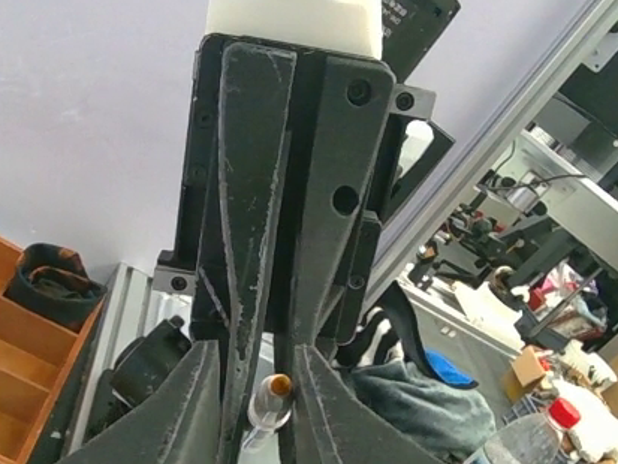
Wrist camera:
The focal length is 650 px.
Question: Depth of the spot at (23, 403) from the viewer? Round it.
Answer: 21 inches

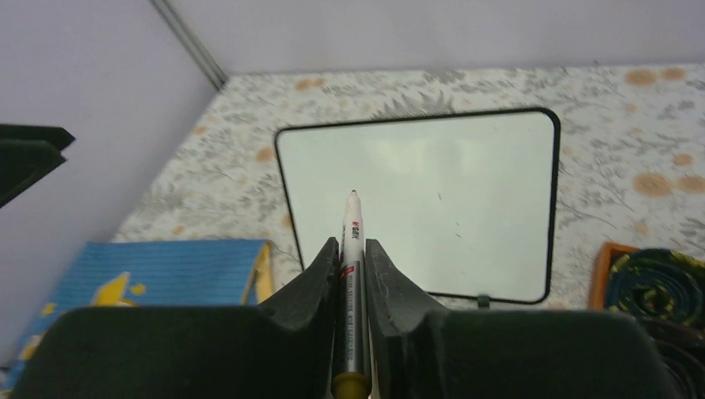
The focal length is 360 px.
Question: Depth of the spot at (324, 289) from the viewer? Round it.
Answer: 4 inches

